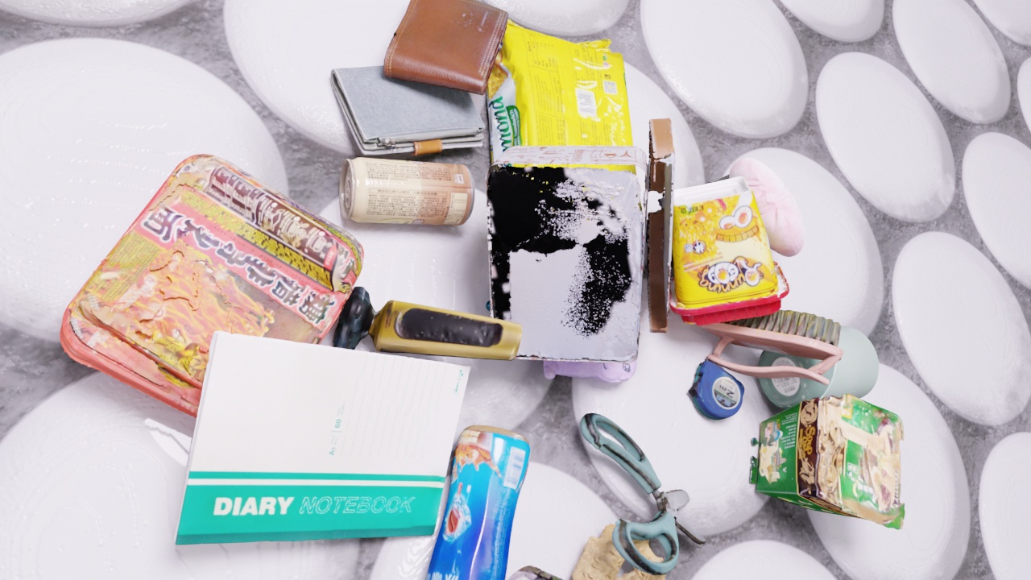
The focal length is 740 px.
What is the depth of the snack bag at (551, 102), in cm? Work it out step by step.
Edge pixels: (486, 92), (627, 92)
True size across the line of sight ~ 14.9 cm
Size in pixels = 627 - 486 = 141 px
Distance = focal length * true size / size in pixels = 740 * 14.9 / 141 = 78.2 cm
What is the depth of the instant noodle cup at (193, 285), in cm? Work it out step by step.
Edge pixels: (273, 191), (152, 396)
True size across the line of sight ~ 18.7 cm
Size in pixels = sqrt((273 - 152)**2 + (396 - 191)**2) = 238 px
Distance = focal length * true size / size in pixels = 740 * 18.7 / 238 = 58.1 cm
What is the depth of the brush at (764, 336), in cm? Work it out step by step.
Edge pixels: (702, 327), (838, 339)
True size across the line of sight ~ 14.0 cm
Size in pixels = sqrt((838 - 702)**2 + (339 - 327)**2) = 137 px
Distance = focal length * true size / size in pixels = 740 * 14.0 / 137 = 75.6 cm
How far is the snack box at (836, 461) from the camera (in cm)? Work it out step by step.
Edge pixels: (750, 461), (900, 461)
True size across the line of sight ~ 15.5 cm
Size in pixels = 900 - 750 = 150 px
Distance = focal length * true size / size in pixels = 740 * 15.5 / 150 = 76.5 cm
